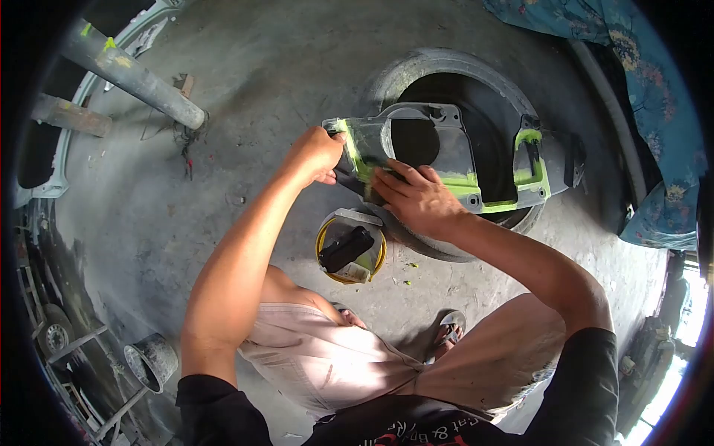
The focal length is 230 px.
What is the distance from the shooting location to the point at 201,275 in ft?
0.667

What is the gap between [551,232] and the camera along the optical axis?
27.70 inches

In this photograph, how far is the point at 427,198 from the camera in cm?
34.5

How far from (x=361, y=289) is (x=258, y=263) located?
1.482 feet

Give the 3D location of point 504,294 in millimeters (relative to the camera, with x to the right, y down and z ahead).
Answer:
(510, 241, 690)

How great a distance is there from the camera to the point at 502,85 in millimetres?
450

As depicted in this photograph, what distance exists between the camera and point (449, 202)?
0.352 meters

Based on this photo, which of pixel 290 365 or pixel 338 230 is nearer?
pixel 290 365

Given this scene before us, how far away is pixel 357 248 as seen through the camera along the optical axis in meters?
0.453

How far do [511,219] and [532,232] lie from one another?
34.0cm

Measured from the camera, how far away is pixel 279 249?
0.630 m

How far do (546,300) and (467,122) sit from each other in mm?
611

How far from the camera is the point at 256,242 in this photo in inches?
9.22

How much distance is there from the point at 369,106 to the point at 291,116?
0.307 metres

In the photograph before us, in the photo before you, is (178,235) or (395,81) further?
(178,235)

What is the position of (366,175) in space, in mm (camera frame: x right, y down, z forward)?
(5, -94, 403)

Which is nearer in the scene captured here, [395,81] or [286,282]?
[286,282]

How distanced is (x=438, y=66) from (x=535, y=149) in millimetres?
329

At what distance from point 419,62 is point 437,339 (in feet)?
2.613

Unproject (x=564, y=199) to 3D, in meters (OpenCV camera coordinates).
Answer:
(0.866, -0.121, 0.698)

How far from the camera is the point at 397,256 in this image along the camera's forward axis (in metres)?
0.658

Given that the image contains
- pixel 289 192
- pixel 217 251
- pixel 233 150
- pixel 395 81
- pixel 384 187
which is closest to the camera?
pixel 217 251

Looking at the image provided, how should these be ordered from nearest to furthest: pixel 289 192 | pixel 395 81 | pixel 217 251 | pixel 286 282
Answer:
pixel 217 251
pixel 289 192
pixel 286 282
pixel 395 81
